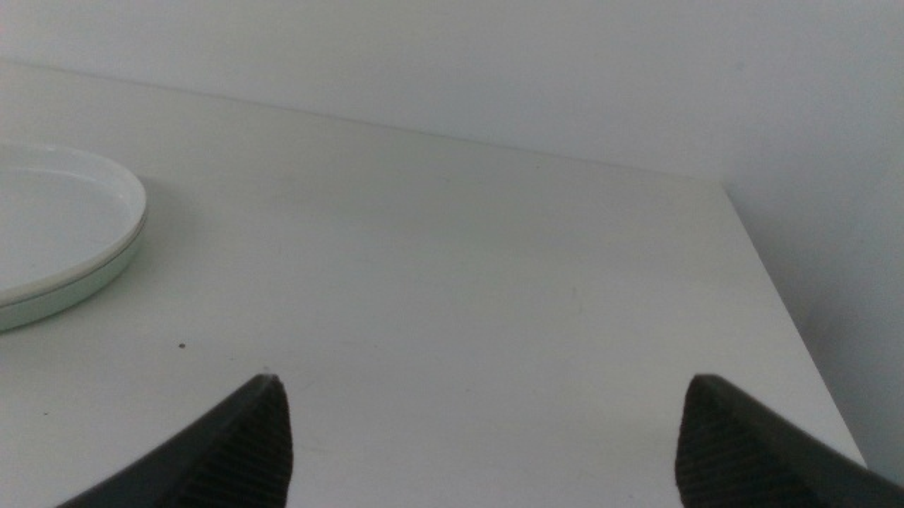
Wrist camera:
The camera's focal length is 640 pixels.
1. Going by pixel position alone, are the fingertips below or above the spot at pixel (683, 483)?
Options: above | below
above
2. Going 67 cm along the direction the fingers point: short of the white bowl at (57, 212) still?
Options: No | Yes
No
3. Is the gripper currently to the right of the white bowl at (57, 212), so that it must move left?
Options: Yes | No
Yes
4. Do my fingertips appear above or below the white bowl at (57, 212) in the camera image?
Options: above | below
below
